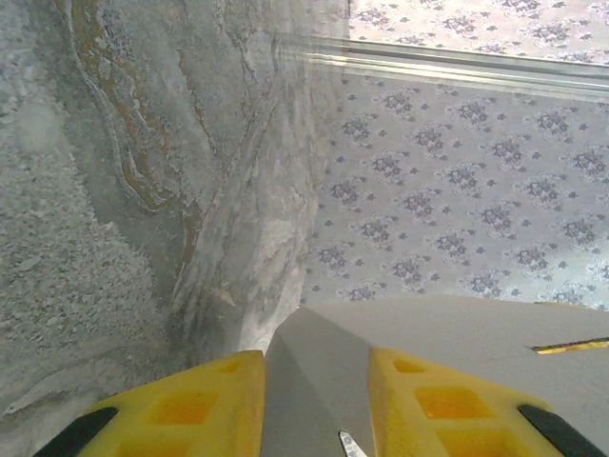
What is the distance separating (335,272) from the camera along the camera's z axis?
0.645 meters

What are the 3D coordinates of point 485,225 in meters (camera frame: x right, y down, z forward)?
(0.296, -0.007, 0.623)

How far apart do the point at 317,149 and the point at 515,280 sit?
1.304 ft

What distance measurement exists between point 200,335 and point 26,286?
0.128 meters

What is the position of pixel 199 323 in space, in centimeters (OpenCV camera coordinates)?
(-6.2, 5.3, 21.0)

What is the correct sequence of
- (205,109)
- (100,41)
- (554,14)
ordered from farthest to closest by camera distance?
(554,14), (205,109), (100,41)

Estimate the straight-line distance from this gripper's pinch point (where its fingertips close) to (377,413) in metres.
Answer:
0.019

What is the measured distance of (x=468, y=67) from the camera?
0.625 meters

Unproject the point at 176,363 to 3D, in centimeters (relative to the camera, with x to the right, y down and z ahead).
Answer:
(-6.8, 6.9, 19.0)

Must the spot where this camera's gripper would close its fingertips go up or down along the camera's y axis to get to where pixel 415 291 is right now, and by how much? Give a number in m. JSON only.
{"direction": "down", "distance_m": 0.070}

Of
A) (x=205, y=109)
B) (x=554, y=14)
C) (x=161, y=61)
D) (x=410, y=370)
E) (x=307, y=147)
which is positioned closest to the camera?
(x=410, y=370)

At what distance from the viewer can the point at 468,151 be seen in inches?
25.12

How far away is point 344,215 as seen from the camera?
654 millimetres

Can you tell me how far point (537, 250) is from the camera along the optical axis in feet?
1.995

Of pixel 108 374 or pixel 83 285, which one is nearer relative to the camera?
pixel 83 285

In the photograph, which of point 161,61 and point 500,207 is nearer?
point 161,61

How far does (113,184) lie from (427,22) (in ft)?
1.937

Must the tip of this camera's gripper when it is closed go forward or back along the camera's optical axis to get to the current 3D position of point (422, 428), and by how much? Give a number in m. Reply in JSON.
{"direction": "back", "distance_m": 0.036}

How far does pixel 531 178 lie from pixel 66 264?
0.684 metres

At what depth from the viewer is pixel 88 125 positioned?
0.348ft

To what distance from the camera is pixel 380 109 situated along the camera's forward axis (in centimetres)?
66.5

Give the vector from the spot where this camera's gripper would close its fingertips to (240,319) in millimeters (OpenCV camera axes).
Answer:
(-54, 34, 192)

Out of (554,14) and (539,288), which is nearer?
(554,14)

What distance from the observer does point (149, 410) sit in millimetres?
64

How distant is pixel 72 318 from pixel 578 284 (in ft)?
2.298

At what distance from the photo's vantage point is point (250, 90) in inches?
8.76

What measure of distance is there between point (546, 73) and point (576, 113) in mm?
85
